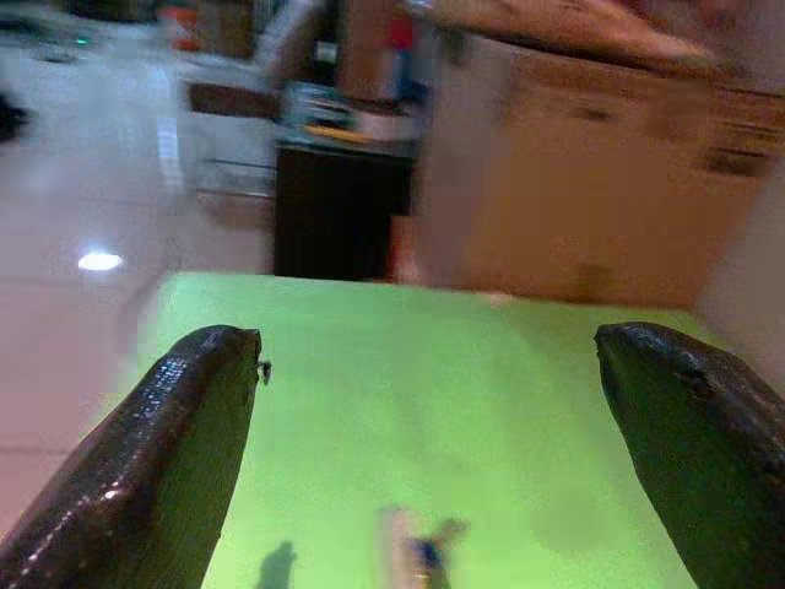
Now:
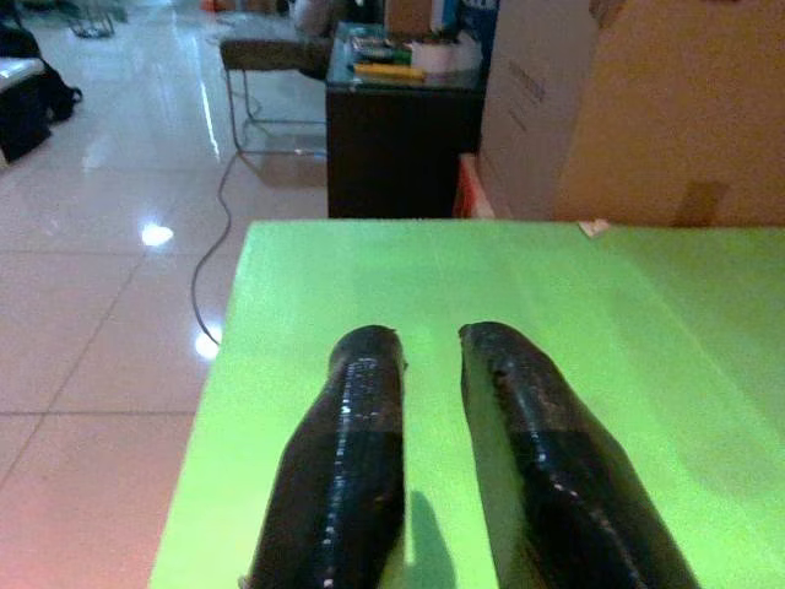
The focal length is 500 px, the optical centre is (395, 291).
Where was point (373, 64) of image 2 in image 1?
[322, 126]
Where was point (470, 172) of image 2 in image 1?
[399, 232]
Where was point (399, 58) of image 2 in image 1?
[347, 123]
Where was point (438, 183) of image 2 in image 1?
[374, 241]
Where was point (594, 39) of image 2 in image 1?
[493, 137]
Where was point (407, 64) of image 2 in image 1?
[354, 130]
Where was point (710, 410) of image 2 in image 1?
[558, 475]
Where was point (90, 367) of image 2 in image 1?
[0, 398]
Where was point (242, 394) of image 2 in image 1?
hidden
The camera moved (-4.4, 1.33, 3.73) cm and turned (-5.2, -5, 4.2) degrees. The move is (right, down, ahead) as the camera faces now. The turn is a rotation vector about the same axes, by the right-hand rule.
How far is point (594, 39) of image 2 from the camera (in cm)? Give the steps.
In image 1: (493, 137)
Lens distortion: small
Corrected for the turn = (493, 137) rotated by (5.2, 5, -4.2) degrees = (529, 73)
Shift in x = 529 - 594 = -65 px
Pixels from centre = 529 - 395 = 134 px
Depth = (focal length * move right - pixels from centre * move ahead) / shift = (500 * (-4.4) - 134 * 3.73) / (-65) = (-2200 - 499.82) / (-65) = -2699.82 / (-65) = 41.5 cm
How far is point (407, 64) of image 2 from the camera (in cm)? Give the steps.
In image 1: (354, 130)
Lens distortion: small
Corrected for the turn = (354, 130) rotated by (5.2, 5, -4.2) degrees = (383, 81)
Shift in x = 383 - 407 = -24 px
Pixels from centre = 383 - 395 = -12 px
Depth = (focal length * move right - pixels from centre * move ahead) / shift = (500 * (-4.4) - (-12) * 3.73) / (-24) = (-2200 - (-44.76)) / (-24) = -2155.24 / (-24) = 89.8 cm
